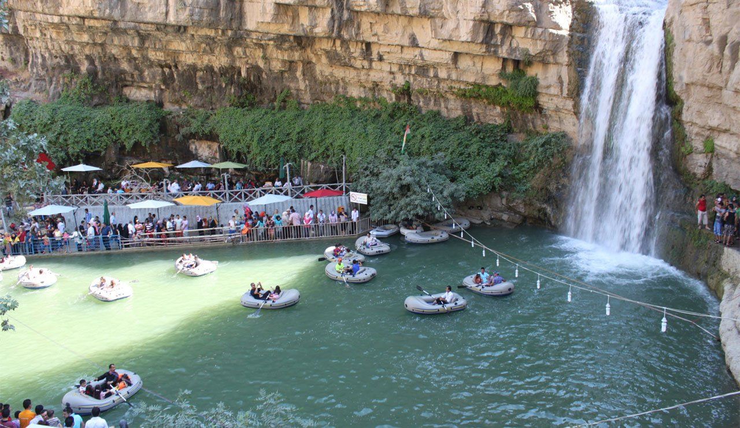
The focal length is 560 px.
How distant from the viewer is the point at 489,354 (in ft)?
51.5

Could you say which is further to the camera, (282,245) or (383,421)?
(282,245)

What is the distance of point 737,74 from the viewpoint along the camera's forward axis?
17.4 meters

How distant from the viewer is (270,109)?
113ft

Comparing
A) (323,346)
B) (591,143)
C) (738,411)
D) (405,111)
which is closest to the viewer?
(738,411)

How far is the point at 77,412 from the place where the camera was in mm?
13977

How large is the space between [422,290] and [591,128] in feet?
39.6

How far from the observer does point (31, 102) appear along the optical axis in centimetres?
3544

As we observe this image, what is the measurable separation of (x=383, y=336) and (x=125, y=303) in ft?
32.7

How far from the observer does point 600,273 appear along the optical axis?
20.5 m

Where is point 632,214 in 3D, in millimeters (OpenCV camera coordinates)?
(10812, 36, 22953)

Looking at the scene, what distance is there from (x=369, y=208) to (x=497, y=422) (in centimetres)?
1668

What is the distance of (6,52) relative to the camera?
36938 millimetres

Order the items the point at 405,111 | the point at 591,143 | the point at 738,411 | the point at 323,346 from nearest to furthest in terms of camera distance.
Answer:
1. the point at 738,411
2. the point at 323,346
3. the point at 591,143
4. the point at 405,111

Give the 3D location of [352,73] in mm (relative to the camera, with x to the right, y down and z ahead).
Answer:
(-984, -7824, 31062)

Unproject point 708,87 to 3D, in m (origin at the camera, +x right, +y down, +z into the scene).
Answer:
(11.69, -4.38, 19.22)

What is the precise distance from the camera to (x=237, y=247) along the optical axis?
87.3ft

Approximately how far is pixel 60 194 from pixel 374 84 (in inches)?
697

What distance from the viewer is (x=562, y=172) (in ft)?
86.3

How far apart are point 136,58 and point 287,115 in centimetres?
1033

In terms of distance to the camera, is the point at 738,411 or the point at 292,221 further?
the point at 292,221

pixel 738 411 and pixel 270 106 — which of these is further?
pixel 270 106

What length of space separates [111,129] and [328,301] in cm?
2228
